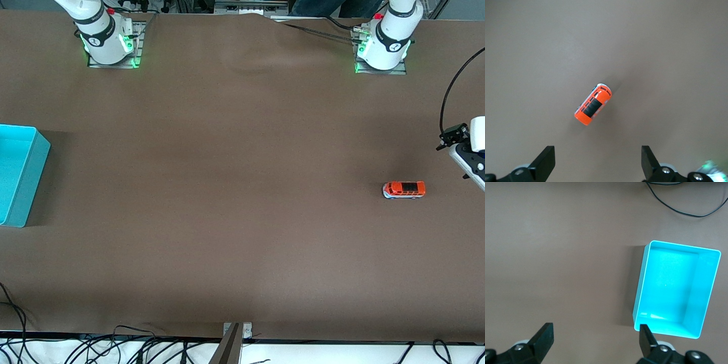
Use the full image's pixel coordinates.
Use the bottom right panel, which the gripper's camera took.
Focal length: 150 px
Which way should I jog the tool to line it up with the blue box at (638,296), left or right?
right
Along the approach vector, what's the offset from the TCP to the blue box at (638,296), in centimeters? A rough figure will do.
around 36 cm
